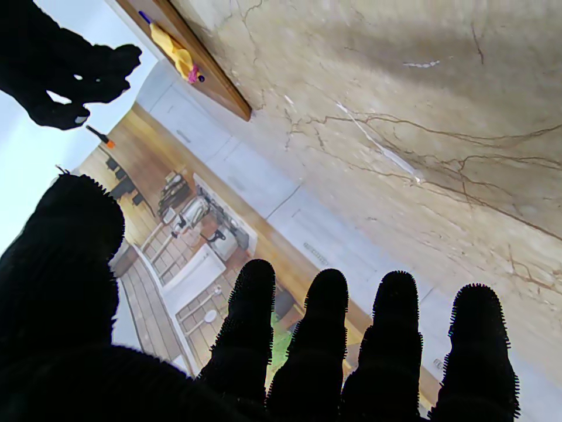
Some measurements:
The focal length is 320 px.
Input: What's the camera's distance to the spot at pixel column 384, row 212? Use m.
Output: about 0.391 metres
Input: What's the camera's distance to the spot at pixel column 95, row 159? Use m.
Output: about 1.265 metres
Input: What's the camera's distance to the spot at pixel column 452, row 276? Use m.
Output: about 0.378 metres
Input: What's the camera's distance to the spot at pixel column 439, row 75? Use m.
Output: about 0.145 metres
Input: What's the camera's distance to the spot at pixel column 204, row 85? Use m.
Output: about 0.620 metres
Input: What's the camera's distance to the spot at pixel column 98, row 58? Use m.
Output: about 0.314 metres
